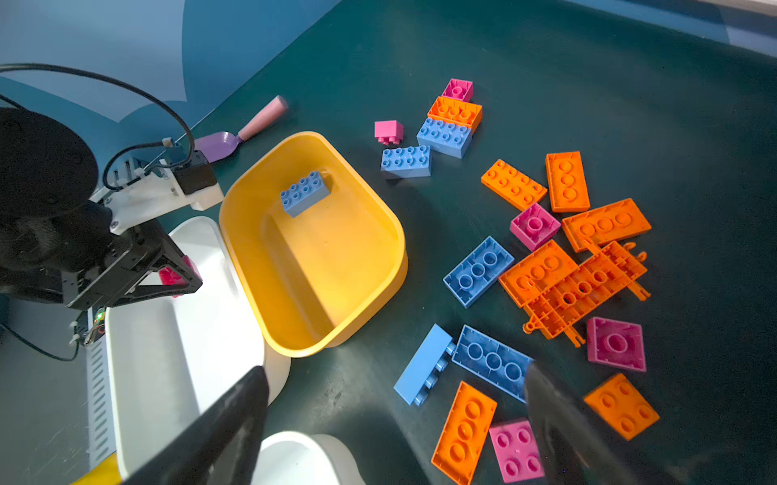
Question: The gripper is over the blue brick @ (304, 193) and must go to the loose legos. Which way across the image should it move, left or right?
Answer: right

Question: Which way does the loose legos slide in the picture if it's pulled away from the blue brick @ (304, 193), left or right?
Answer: right

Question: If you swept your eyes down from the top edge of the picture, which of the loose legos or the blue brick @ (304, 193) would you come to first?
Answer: the blue brick

